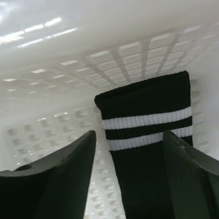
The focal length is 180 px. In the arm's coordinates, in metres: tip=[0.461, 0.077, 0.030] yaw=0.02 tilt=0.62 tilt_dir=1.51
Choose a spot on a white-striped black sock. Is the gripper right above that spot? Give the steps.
White-striped black sock: at (145, 102)
Going straight down, the gripper lands at: (129, 134)
Gap right in the picture ≈ 0.013 m
Gap up in the picture ≈ 0.027 m
Picture right, in the arm's axes = (cos(yaw), sin(yaw)) = (cos(0.02), sin(0.02)) = (1.000, 0.020)
Picture up, in the arm's axes = (-sin(yaw), cos(yaw)) = (-0.020, 1.000)
Move = gap right × picture right + gap up × picture up = 0.013 × (1.000, 0.020) + 0.027 × (-0.020, 1.000) = (0.012, 0.027) m
Target = tip + move = (0.461, 0.077) + (0.012, 0.027) = (0.473, 0.104) m
Length of the move = √(0.012² + 0.027²) = 0.030 m
Lined up (within 0.02 m)? 0.030 ≥ 0.02, so no
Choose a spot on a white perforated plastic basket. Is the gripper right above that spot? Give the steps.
White perforated plastic basket: at (47, 114)
Going straight down, the gripper lands at: (129, 134)
Gap right in the picture ≈ -0.068 m
Gap up in the picture ≈ 0.016 m
Picture right, in the arm's axes = (cos(yaw), sin(yaw)) = (cos(0.02), sin(0.02)) = (1.000, 0.020)
Picture up, in the arm's axes = (-sin(yaw), cos(yaw)) = (-0.020, 1.000)
Move = gap right × picture right + gap up × picture up = -0.068 × (1.000, 0.020) + 0.016 × (-0.020, 1.000) = (-0.068, 0.015) m
Target = tip + move = (0.461, 0.077) + (-0.068, 0.015) = (0.393, 0.092) m
Length of the move = √((-0.068)² + 0.015²) = 0.070 m
Lined up (within 0.02 m)? 0.070 ≥ 0.02, so no
